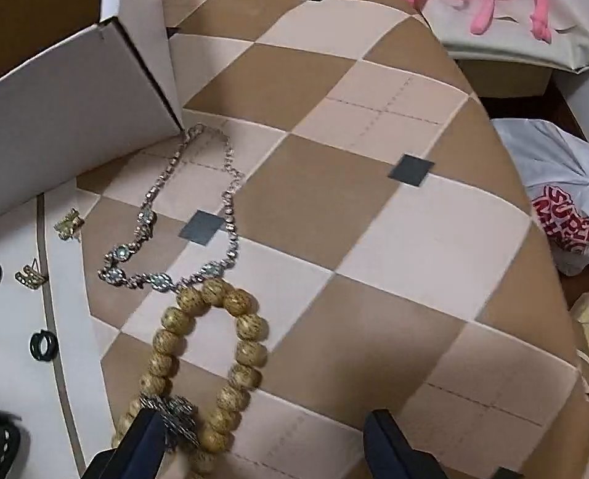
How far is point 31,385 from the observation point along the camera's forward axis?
12.6 centimetres

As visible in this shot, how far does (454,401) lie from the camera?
109 millimetres

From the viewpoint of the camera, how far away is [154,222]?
0.143 meters

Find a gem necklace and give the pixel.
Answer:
(192,220)

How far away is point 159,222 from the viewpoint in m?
0.143

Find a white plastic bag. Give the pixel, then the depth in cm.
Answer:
(568, 201), 41.4 cm

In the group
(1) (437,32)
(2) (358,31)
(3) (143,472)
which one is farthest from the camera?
(1) (437,32)

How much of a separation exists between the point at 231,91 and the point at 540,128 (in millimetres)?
540

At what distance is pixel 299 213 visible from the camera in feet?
0.459

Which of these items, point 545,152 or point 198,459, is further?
point 545,152

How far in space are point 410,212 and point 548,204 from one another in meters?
0.429

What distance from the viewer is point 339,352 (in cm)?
12.2

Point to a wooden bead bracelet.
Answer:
(204, 373)

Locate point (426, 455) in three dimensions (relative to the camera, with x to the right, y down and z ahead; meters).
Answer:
(0.034, 0.051, 0.079)

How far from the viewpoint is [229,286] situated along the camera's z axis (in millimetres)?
132

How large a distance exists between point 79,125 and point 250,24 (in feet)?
0.330

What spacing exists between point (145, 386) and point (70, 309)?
0.047m

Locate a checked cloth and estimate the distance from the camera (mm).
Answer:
(389,268), 129 mm

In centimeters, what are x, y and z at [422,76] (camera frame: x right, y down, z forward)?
(5.7, -7.5, 15.3)

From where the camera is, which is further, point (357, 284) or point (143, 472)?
point (357, 284)

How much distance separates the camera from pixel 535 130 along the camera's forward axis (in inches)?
19.47
